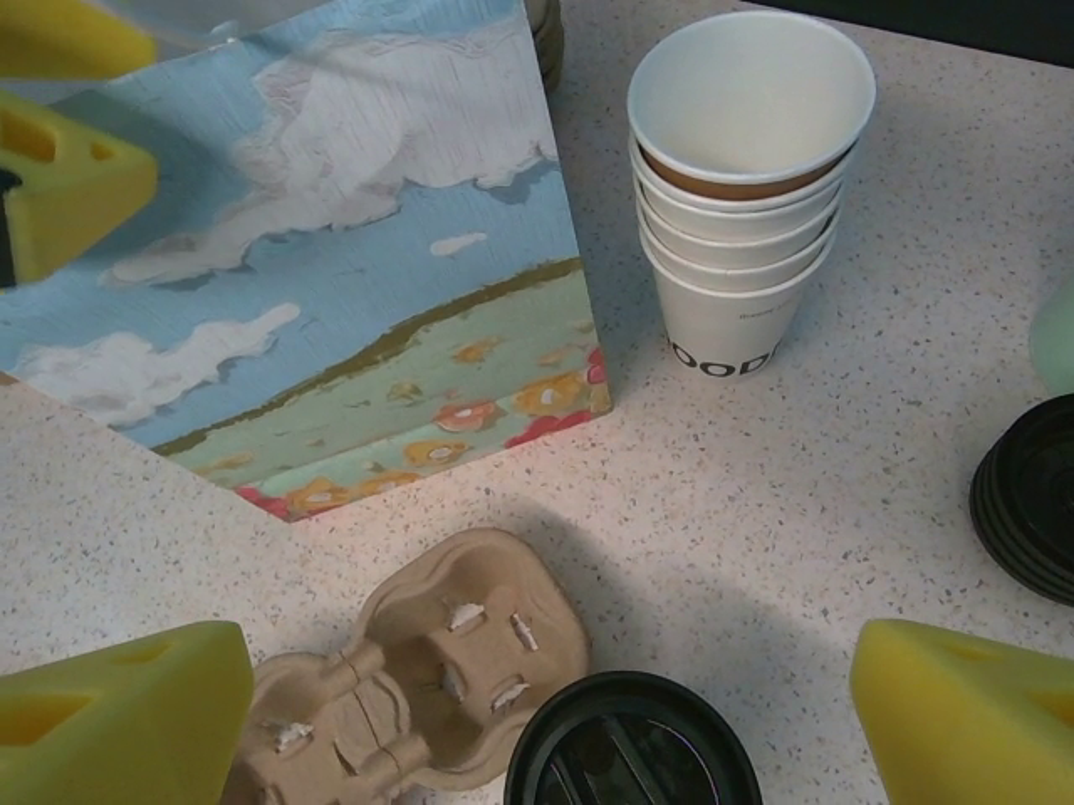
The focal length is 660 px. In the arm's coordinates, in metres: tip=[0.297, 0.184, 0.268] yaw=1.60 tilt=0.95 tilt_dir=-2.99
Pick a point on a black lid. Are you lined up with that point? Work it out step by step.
Black lid: pixel (625, 737)
Spot straight below the gripper: (623, 710)
Offset right in the image ~ 0.001 m
Offset up in the image ~ -0.008 m
Image right, in the arm's axes = (cos(yaw), sin(yaw)) = (cos(1.60), sin(1.60)) = (-0.029, 1.000)
Image up, in the arm's axes = (-sin(yaw), cos(yaw)) = (-1.000, -0.029)
Move = offset right * image right + offset up * image up = 0.001 * (-0.029, 1.000) + (-0.008) * (-1.000, -0.029) = (0.008, 0.001) m
Goal = tip + move = (0.297, 0.184) + (0.008, 0.001) = (0.305, 0.185) m
Length of the move = sqrt(0.008**2 + 0.001**2) = 0.008 m
Lined up (within 0.02 m)? 0.008 < 0.02, so yes
